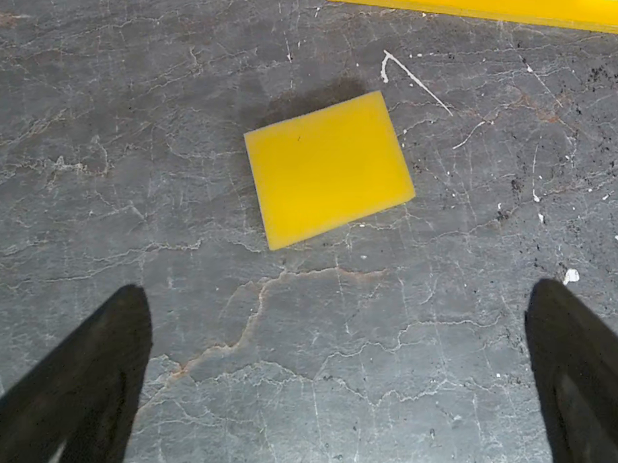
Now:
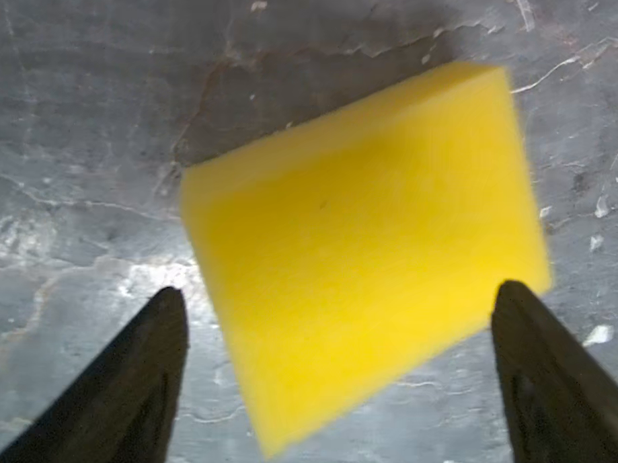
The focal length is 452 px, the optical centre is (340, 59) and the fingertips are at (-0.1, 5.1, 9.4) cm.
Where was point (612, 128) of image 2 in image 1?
[523, 149]
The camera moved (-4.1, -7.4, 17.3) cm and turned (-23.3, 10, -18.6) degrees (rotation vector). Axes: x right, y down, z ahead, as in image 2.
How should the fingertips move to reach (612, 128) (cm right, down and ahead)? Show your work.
Same point in image 1: (523, 149)
Lens distortion: small
With the camera's turn undone = (523, 149) rotated by (23.3, -10, 18.6) degrees = (428, 4)
Disparity in x = 428 − 612 = -184 px
Pixels from centre = 428 − 340 = 88 px
Depth = (focal length × move right − pixels from centre × move ahead) ÷ disparity = (452 × (-4.1) − 88 × 17.3) ÷ (-184) = (-1853.2 − 1522.4) ÷ (-184) = -3375.6 ÷ (-184) = 18.3 cm
Right of the camera ≈ 11.0 cm
Down from the camera ≈ 2.6 cm
From the fingertips = (right, down, depth) − fingertips = (11.0, 2.6, 18.3) − (-0.1, 5.1, 9.4) = (11.1, -2.5, 8.9) cm
Between the fingers? no
